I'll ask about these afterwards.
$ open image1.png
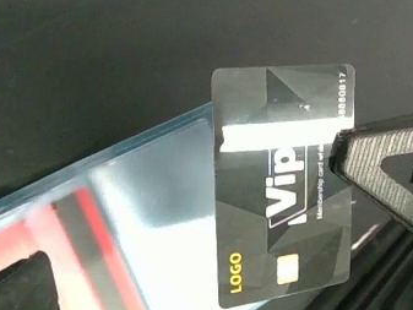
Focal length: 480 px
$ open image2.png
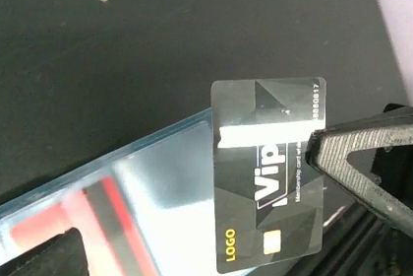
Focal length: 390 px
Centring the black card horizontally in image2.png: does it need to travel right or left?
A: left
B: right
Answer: A
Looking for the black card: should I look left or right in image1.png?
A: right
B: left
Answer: A
